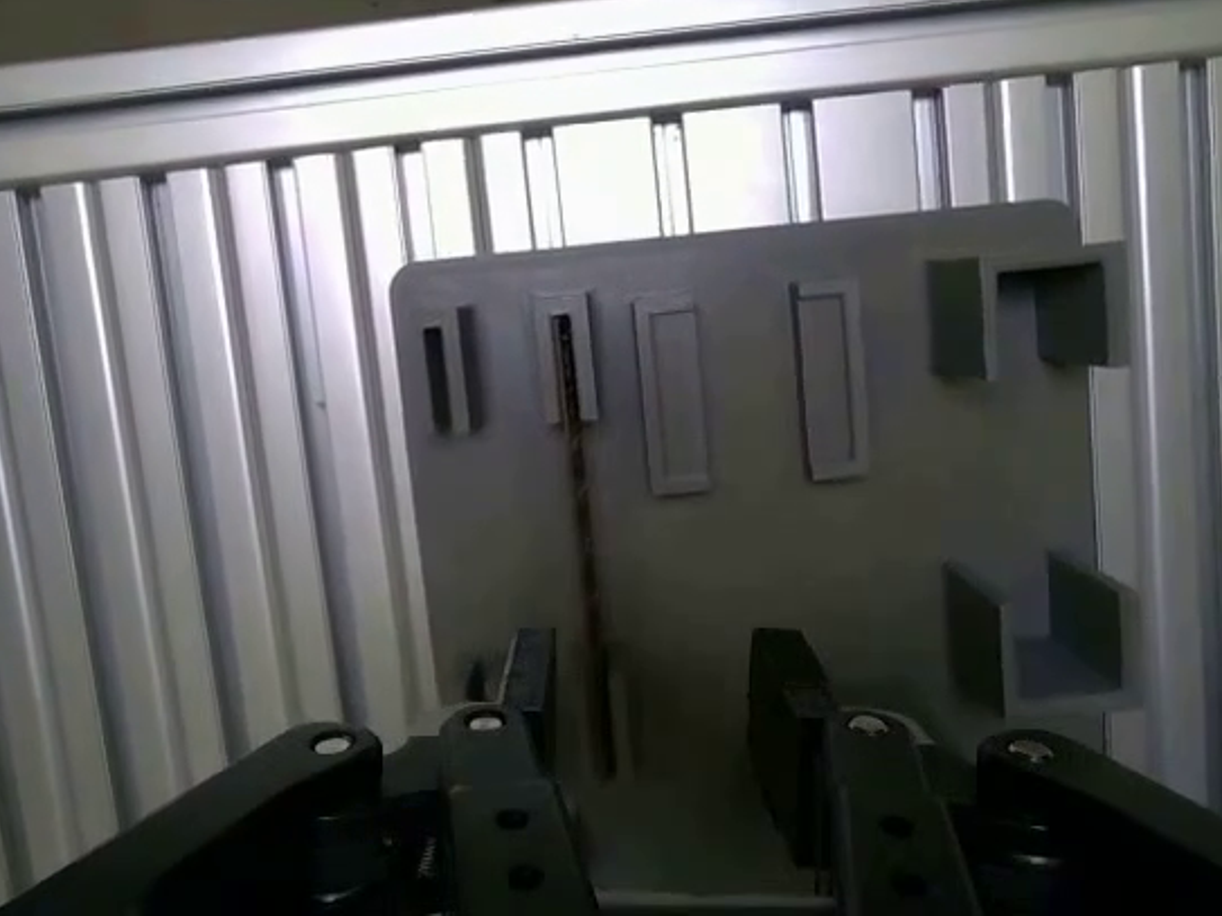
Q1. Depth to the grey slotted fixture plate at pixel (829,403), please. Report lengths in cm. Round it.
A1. 26 cm

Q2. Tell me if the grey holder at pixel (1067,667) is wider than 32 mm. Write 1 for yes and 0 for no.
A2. 1

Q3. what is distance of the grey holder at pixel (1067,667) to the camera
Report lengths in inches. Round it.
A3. 10 in

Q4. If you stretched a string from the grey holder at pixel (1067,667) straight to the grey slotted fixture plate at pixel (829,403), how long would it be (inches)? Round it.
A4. 4 in

